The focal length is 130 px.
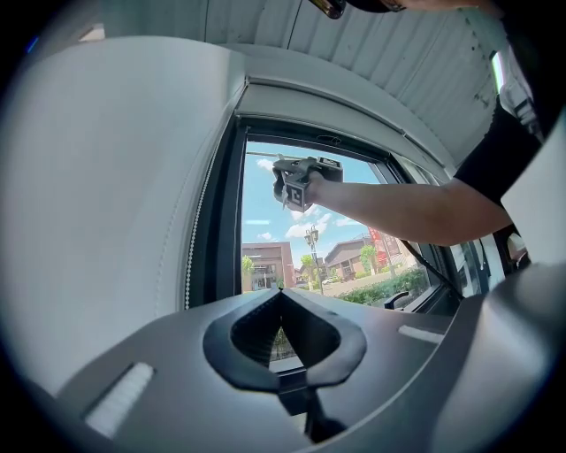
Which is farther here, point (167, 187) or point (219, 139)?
point (219, 139)

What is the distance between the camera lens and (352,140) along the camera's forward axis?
52.6cm

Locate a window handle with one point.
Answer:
[395, 297]

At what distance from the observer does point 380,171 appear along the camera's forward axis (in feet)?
2.01

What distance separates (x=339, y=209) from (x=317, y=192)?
53mm

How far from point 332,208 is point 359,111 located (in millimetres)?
1315

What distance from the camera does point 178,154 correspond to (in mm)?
133

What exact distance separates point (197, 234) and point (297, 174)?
220mm

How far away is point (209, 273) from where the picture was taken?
0.590 ft

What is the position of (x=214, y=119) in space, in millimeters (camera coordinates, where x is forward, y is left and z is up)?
(251, 163, 252)

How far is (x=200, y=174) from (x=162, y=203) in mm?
130

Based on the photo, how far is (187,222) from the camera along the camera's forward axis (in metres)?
0.18

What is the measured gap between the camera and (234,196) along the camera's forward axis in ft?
0.88

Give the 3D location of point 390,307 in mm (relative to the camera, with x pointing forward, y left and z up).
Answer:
(265, -289, -225)

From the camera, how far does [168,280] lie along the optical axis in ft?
0.38

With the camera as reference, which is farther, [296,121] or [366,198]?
[296,121]

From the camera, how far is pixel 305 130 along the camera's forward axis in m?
0.47

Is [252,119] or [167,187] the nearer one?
[167,187]
